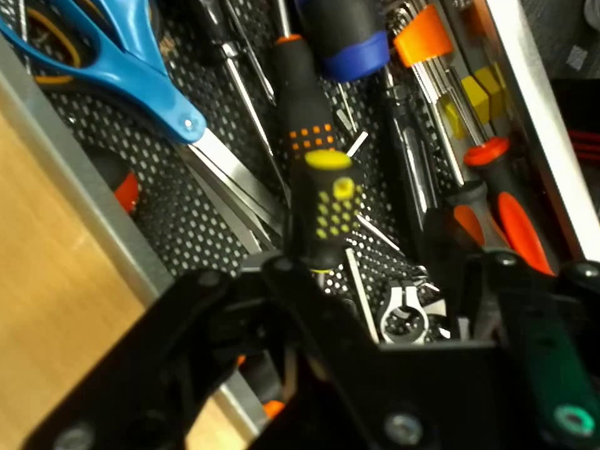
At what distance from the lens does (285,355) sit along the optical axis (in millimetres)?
110

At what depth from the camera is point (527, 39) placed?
0.906 ft

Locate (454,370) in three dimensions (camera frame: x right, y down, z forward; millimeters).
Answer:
(29, 27, 86)

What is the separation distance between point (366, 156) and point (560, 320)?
26.6 cm

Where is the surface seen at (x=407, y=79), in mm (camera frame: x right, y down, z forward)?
(76, -104, 326)

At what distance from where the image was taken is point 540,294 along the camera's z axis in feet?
0.335

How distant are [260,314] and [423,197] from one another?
24.7 cm

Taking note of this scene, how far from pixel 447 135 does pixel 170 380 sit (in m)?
0.291

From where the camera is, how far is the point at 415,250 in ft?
1.185

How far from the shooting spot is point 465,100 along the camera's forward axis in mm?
315

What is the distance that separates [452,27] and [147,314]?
29.0 centimetres

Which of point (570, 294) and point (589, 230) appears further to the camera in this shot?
point (589, 230)

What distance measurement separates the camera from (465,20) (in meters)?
0.299

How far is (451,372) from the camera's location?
0.085 m

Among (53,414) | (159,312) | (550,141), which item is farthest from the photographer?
(550,141)

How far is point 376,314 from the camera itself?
1.218ft

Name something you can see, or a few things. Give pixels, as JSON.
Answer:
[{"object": "screwdriver", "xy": [334, 202]}]
